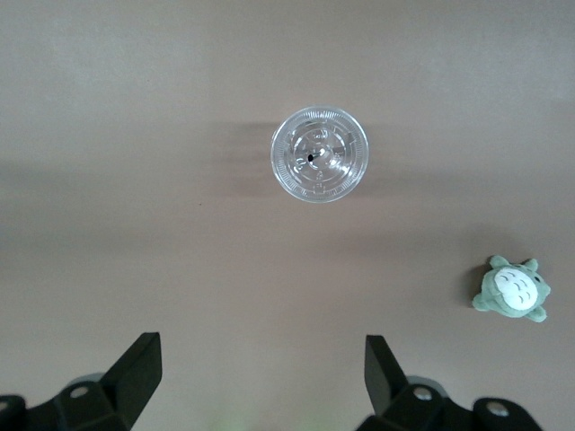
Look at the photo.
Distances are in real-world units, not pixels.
### Distance from point x=5, y=273 to point x=246, y=121?
17.3 inches

### How distant is the cup at x=319, y=154 from point x=156, y=282? Answer none if you can't see it.
13.7 inches

